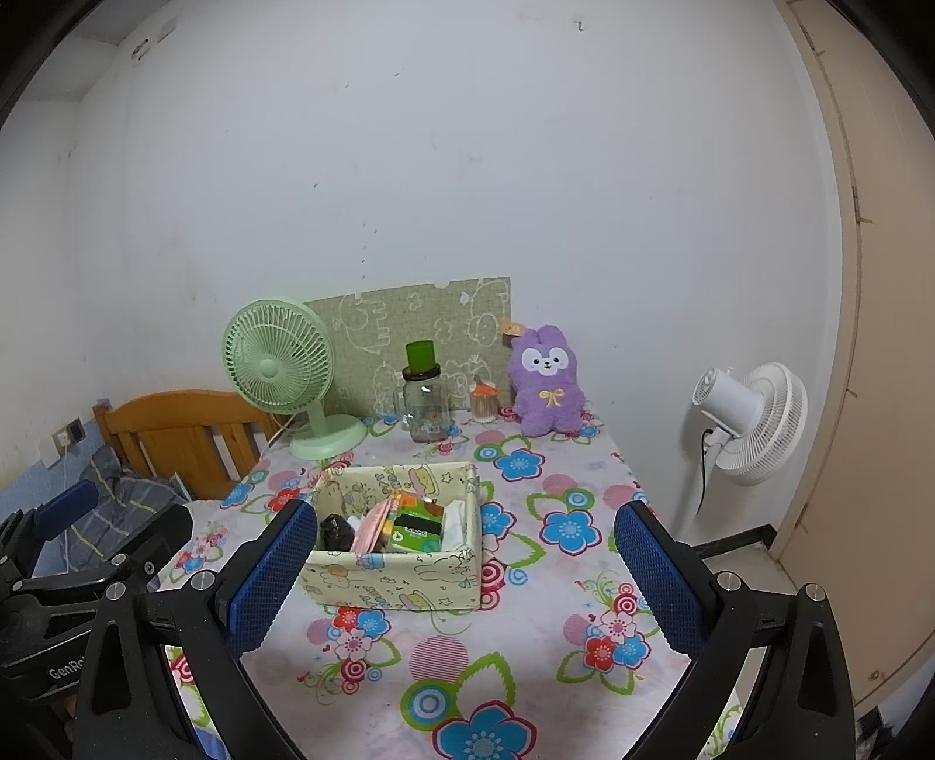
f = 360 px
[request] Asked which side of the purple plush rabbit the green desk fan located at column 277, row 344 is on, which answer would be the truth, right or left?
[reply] left
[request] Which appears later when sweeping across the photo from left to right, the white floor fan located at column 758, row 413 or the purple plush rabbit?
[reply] the white floor fan
